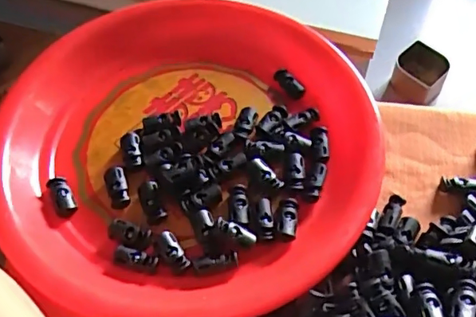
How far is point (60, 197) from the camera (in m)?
0.340
